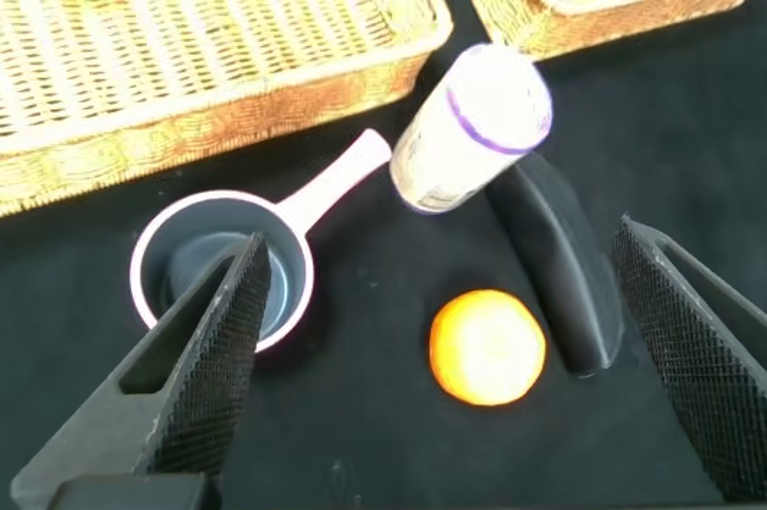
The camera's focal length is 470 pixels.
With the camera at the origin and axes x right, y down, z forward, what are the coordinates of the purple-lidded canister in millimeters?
[43, -74, 245]
